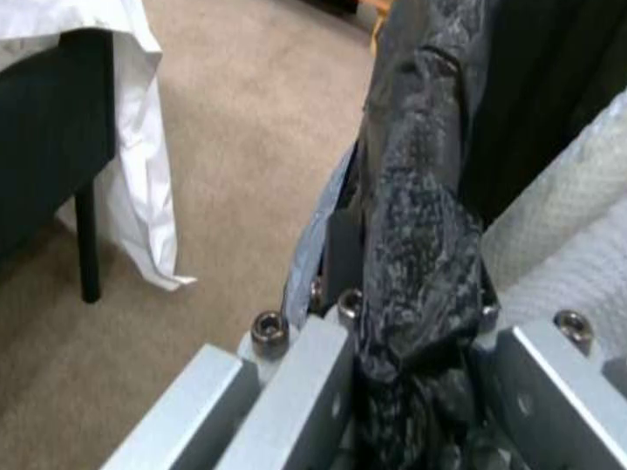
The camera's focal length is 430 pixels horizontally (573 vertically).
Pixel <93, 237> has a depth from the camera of 0.663 m.
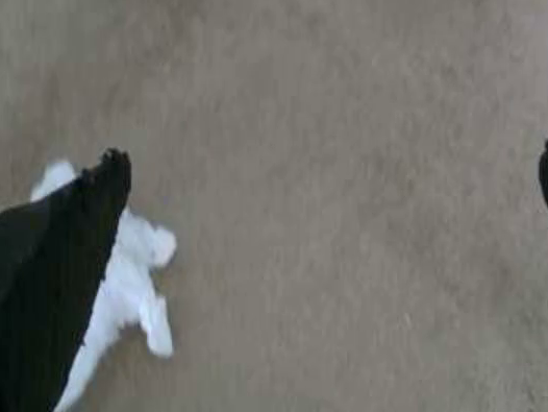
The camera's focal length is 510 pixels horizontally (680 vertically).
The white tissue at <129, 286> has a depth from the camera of 0.295 m.
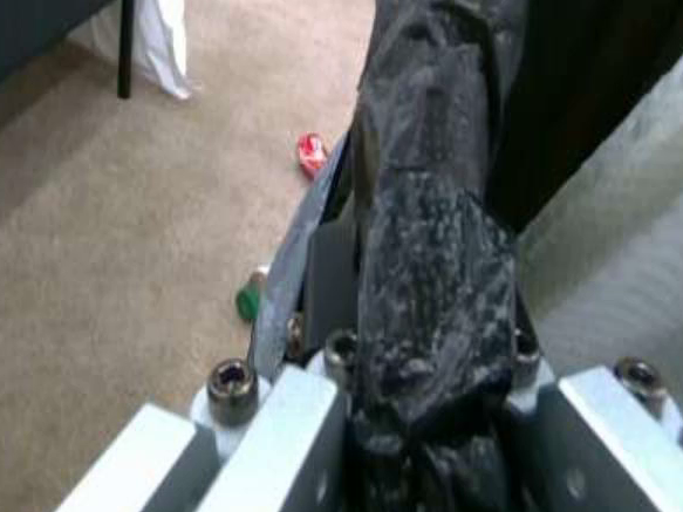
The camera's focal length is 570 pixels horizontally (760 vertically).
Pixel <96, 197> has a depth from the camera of 0.949 m.
